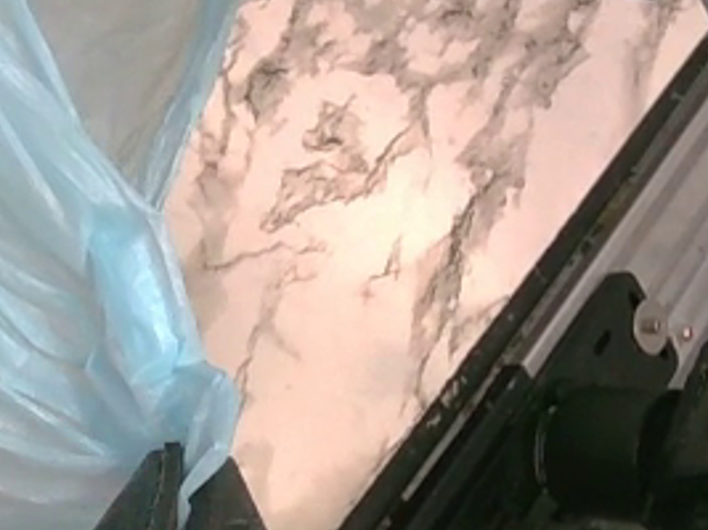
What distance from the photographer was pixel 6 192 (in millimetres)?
162

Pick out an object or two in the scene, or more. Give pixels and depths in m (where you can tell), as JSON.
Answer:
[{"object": "bag", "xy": [96, 271], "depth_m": 0.159}, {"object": "film", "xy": [139, 332]}]

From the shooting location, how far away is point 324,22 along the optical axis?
441 mm

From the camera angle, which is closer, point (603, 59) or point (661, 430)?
point (661, 430)

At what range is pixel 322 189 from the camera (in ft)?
1.42

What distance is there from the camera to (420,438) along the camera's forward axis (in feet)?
1.50

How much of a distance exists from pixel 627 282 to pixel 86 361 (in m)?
0.44

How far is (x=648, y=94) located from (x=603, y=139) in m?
0.05

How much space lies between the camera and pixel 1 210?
0.16 meters

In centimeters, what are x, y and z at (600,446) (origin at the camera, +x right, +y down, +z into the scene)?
(10.8, 8.1, 46.7)

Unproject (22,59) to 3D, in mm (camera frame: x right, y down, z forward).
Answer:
(-55, -34, 170)

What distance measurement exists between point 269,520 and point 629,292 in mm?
248

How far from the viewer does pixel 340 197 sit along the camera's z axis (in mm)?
439

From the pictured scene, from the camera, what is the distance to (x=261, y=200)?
1.350 ft

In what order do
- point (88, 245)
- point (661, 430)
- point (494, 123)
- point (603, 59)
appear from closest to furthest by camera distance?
1. point (88, 245)
2. point (661, 430)
3. point (494, 123)
4. point (603, 59)

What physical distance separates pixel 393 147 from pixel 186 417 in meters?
0.33

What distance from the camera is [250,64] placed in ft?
1.35

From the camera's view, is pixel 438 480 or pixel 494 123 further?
pixel 494 123
